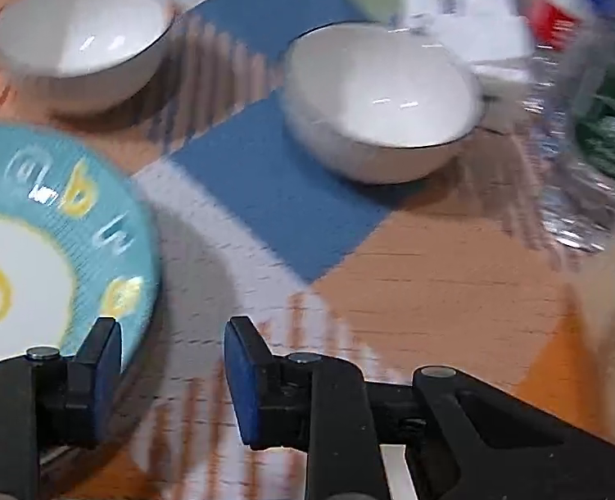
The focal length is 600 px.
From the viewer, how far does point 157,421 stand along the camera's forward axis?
0.894ft

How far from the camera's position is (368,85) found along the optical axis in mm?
403

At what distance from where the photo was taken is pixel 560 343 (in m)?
0.333

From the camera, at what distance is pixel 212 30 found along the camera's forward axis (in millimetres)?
470

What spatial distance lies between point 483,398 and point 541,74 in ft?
1.262

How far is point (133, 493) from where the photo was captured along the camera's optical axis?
0.250 meters

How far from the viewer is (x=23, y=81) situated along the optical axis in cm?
33.0

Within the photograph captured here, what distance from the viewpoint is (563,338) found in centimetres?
33.5

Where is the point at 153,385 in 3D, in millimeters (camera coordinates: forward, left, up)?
(284, 72, -66)

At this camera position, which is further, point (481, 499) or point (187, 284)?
point (187, 284)

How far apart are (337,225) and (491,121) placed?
0.158 metres

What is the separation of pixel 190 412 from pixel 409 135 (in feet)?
0.743

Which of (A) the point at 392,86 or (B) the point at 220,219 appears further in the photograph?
(A) the point at 392,86

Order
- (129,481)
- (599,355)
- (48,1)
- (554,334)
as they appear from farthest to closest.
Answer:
(48,1)
(554,334)
(599,355)
(129,481)

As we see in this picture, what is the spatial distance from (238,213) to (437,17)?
0.709 feet

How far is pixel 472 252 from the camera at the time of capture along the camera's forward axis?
0.365 m

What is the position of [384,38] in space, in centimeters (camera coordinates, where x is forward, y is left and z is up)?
(40.0, -5.6, 14.1)

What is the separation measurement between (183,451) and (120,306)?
73 millimetres

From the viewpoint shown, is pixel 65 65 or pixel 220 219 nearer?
pixel 220 219

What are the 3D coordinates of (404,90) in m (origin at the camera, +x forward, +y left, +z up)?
(0.403, -0.068, 0.105)

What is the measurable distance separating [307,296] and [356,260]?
0.039 m

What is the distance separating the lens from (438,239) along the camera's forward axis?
366mm

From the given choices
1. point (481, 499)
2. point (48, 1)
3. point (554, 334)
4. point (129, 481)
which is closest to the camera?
point (481, 499)
